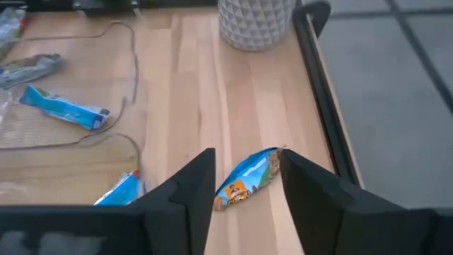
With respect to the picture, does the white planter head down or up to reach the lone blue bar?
Down
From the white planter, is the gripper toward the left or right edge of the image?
Left
